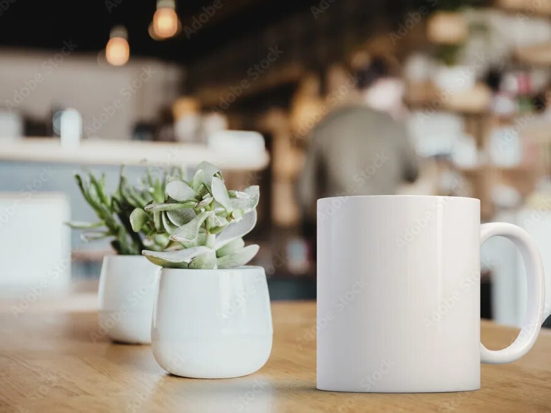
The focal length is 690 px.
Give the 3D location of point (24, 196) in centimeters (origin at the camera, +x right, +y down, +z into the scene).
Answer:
(-98, -4, 271)

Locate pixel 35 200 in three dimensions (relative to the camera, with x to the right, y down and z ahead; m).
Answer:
(-0.89, -0.02, 2.58)

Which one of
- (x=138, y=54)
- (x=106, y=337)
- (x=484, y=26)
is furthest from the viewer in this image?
(x=138, y=54)

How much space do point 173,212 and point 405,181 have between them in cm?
299

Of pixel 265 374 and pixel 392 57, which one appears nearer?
pixel 265 374

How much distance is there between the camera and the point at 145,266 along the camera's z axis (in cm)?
84

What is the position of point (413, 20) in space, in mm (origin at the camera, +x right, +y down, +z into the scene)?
(840, -1130, 4210)

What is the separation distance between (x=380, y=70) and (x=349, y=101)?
85cm

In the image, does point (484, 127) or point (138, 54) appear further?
point (138, 54)

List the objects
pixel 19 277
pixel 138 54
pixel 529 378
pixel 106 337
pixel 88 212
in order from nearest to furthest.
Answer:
pixel 529 378
pixel 106 337
pixel 19 277
pixel 88 212
pixel 138 54

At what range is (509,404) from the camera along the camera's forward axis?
0.51m

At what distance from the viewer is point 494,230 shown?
22.5 inches

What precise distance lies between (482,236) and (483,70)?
4.24 m

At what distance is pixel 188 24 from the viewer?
655 cm

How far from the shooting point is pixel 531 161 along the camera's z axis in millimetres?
4767

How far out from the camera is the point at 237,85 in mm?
6754

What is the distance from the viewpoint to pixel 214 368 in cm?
60

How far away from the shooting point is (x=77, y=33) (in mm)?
7076

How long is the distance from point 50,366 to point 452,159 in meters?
4.15

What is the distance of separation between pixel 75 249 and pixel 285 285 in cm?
112

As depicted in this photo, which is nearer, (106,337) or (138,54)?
(106,337)

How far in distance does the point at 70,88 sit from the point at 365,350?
7386 mm

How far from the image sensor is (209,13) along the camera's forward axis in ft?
20.7
